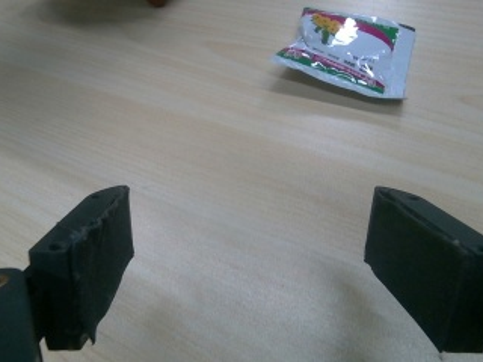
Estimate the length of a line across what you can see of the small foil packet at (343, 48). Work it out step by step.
Actual size ~ 6.4 cm
Edges: (295, 35), (407, 66)
Apparent size = sqrt((407 - 295)**2 + (66 - 35)**2) = 116 px
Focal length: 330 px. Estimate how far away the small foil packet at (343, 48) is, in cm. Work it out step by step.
Depth = focal length * actual size / apparent size = 330 * 6.4 / 116 = 18.2 cm
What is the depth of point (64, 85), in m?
0.196
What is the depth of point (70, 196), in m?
0.147
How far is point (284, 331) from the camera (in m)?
0.107
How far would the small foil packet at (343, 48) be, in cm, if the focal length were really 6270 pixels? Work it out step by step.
Depth = focal length * actual size / apparent size = 6270 * 6.4 / 116 = 345.9 cm
